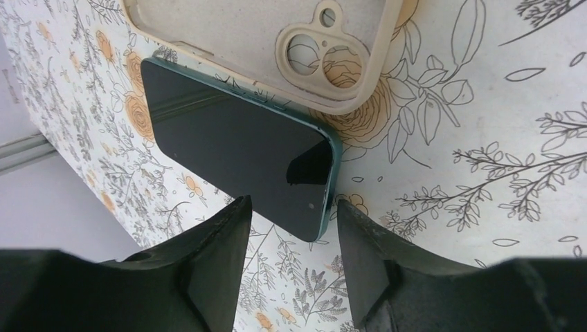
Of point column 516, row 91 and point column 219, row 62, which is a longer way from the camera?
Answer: That would be point column 219, row 62.
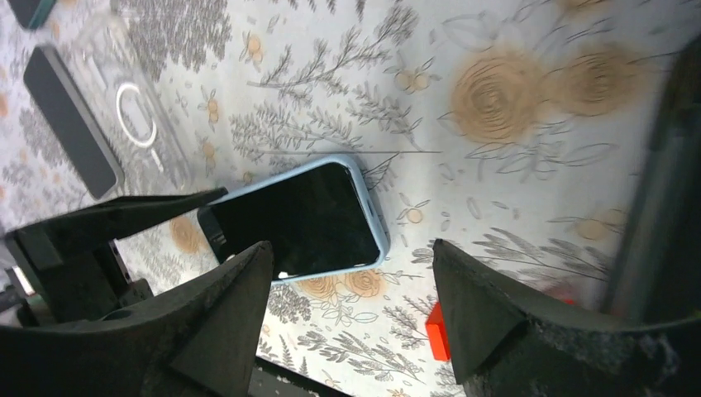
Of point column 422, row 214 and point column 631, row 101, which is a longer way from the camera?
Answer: That would be point column 422, row 214.
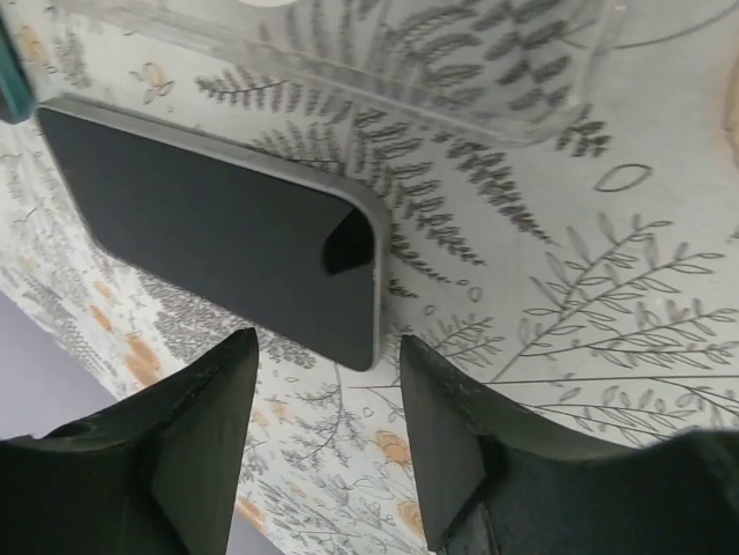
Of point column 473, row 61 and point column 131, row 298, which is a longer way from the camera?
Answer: That would be point column 131, row 298.
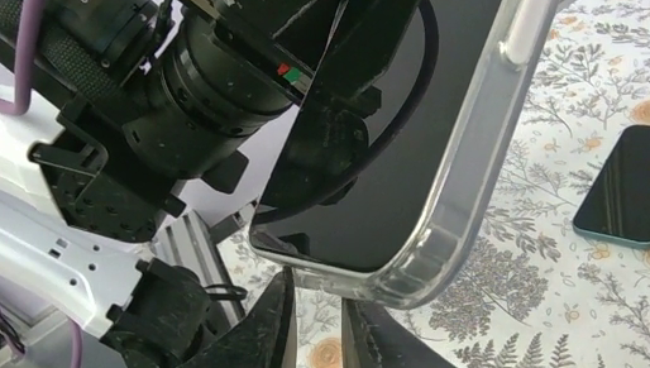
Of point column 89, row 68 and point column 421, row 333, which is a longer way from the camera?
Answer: That would be point column 421, row 333.
